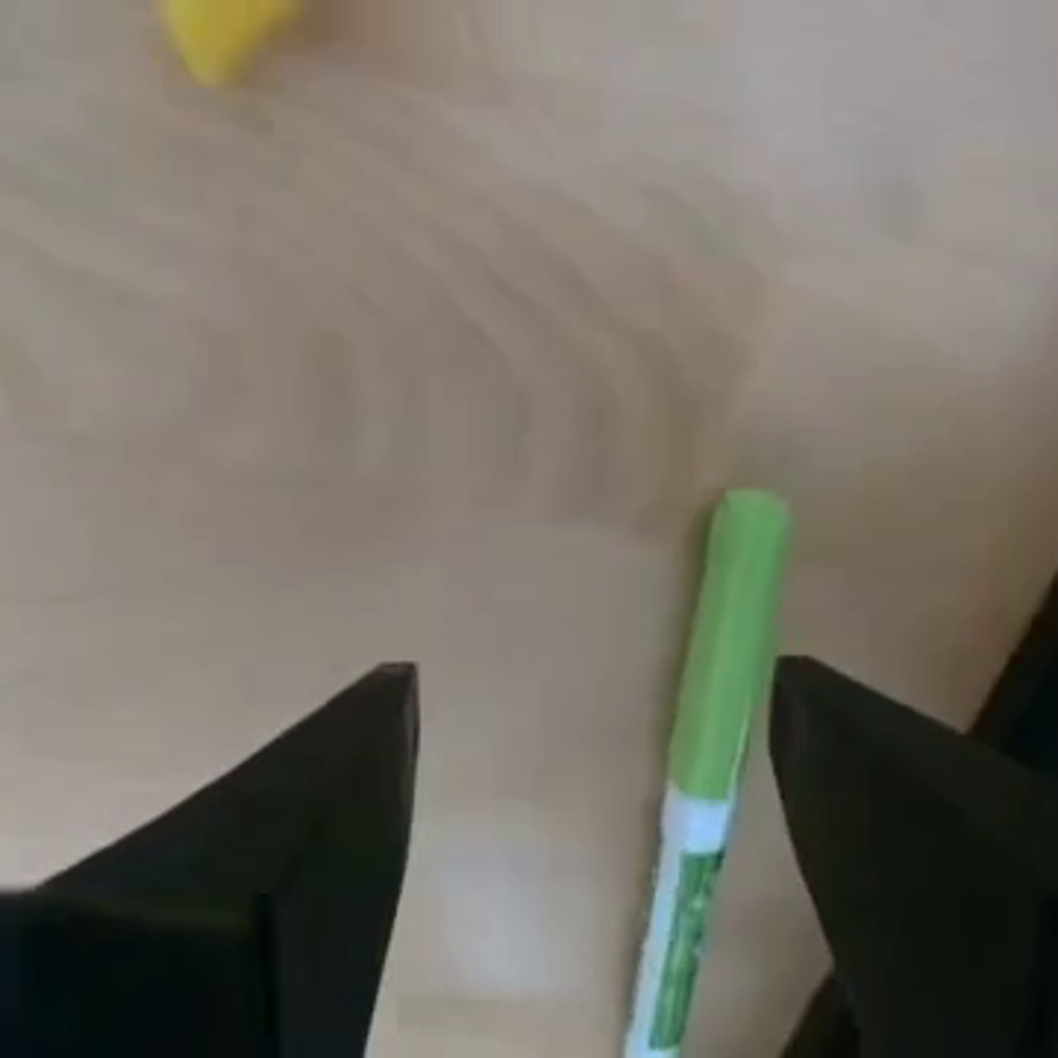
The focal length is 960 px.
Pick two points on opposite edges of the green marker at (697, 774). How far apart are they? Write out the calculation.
Real size ~ 1.3 cm
Endpoints: (670, 769), (739, 782)
Apparent size = sqrt((739 - 670)**2 + (782 - 769)**2) = 70 px
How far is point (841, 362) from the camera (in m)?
0.15
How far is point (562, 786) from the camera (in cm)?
17.9
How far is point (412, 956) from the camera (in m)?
0.19
